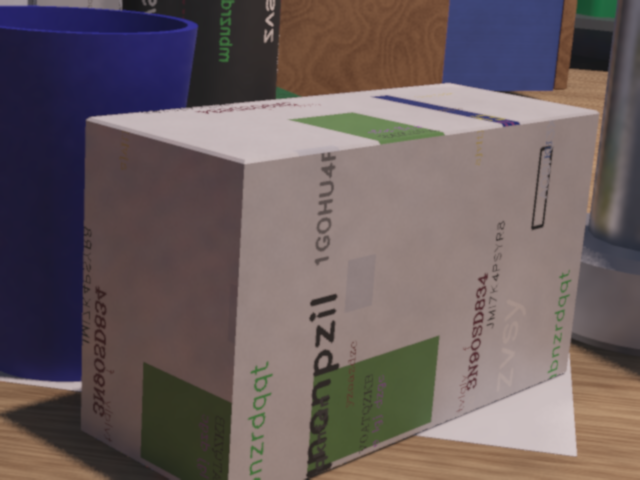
Camera-to-cup near (53, 158) range? Reply in plain English. -> The photo places the cup near (53, 158) at a depth of 0.359 m.
Camera-to-box near (324, 272) range? Reply in plain English. -> The photo places the box near (324, 272) at a depth of 0.317 m.
Camera-to-pixel (548, 426) range? Reply in plain English. -> The photo places pixel (548, 426) at a depth of 0.378 m.
Camera-to-pixel (58, 74) range? Reply in plain English. -> The photo places pixel (58, 74) at a depth of 0.350 m.
Camera-to-pixel (95, 414) range? Reply in plain English. -> The photo places pixel (95, 414) at a depth of 0.345 m.
Camera-to-pixel (372, 104) range? Reply in plain English. -> The photo places pixel (372, 104) at a depth of 0.380 m.
What's the depth to pixel (483, 135)? Reply in plain English. -> The z-distance from the camera to pixel (483, 135) is 0.354 m.
